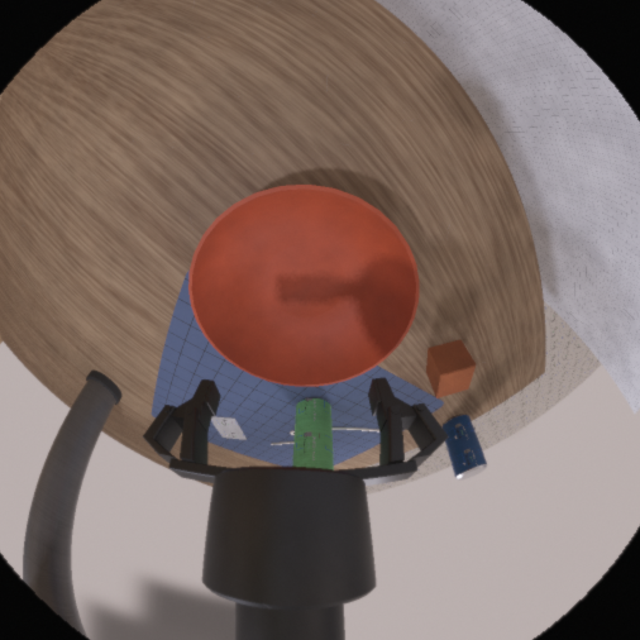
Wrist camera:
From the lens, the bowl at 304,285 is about 22.8 cm away.
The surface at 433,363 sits 27.1 cm from the camera.
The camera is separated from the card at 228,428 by 40.1 cm.
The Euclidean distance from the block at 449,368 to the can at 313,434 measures 18.7 cm.
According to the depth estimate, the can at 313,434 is 28.4 cm from the camera.
